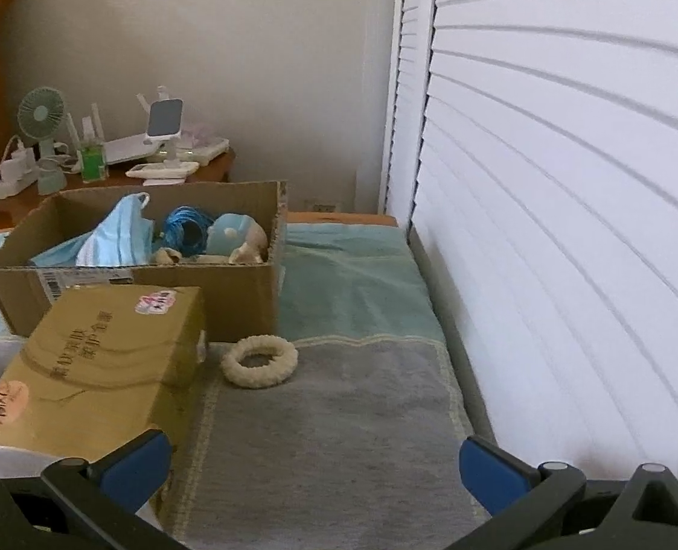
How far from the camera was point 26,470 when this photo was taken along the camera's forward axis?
0.488 feet

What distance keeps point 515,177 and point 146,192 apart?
0.305m

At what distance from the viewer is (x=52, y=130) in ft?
2.318

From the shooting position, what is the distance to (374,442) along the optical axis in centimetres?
22.9

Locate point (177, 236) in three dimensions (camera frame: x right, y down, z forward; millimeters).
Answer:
(-137, -36, 368)

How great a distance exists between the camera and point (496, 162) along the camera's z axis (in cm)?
27.7

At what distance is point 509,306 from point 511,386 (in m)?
0.047

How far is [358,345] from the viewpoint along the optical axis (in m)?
0.300

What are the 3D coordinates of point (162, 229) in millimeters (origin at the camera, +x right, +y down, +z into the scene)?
(-161, -45, 390)

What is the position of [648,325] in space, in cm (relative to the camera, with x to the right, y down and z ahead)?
(10.8, 1.4, 12.9)

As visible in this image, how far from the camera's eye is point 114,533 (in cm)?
5.5

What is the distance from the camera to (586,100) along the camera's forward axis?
167 millimetres

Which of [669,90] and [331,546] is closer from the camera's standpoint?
[669,90]

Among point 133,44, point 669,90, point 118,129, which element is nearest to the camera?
point 669,90

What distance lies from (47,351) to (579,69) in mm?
295

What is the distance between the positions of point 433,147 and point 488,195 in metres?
0.160

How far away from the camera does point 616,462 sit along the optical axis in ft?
0.442

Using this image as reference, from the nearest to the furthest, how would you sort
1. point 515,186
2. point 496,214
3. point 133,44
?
point 515,186 → point 496,214 → point 133,44

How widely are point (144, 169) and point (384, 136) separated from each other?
1.659 feet

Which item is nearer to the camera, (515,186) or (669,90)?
(669,90)

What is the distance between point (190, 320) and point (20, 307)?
0.534 ft

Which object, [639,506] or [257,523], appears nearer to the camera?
[639,506]

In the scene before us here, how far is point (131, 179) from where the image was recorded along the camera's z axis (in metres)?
0.770
